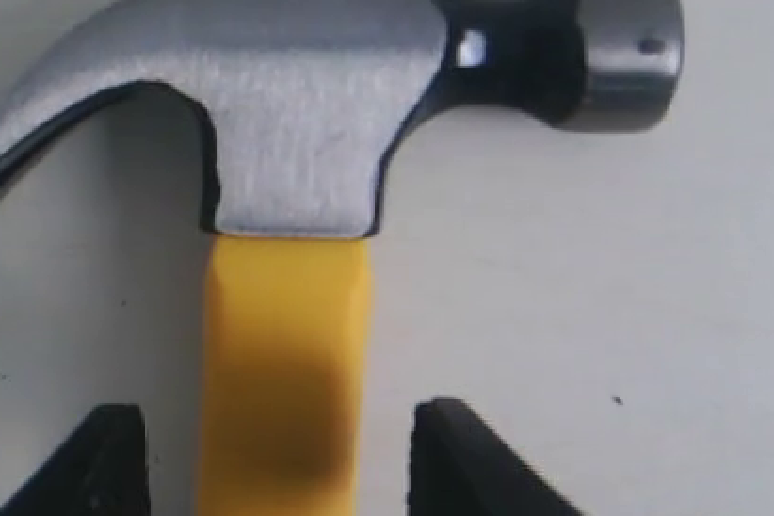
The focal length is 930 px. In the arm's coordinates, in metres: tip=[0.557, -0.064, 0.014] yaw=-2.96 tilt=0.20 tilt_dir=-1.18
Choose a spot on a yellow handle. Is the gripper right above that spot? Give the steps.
Yellow handle: at (283, 437)
Spot straight below the gripper: (282, 455)
Offset right in the picture ≈ 0.000 m
Offset up in the picture ≈ 0.002 m
Picture right, in the arm's axes = (cos(yaw), sin(yaw)) = (cos(-2.96), sin(-2.96)) = (-0.984, -0.181)
Picture up, in the arm's axes = (-sin(yaw), cos(yaw)) = (0.181, -0.984)
Move = offset right * picture right + offset up * picture up = 0.000 * (-0.984, -0.181) + 0.002 * (0.181, -0.984) = (0.000, -0.002) m
New position = tip + move = (0.557, -0.064) + (0.000, -0.002) = (0.557, -0.066) m
Distance to move = sqrt(0.000^2 + (-0.002)^2) = 0.002 m
Lined up (within 0.02 m)? 0.002 < 0.02, so yes
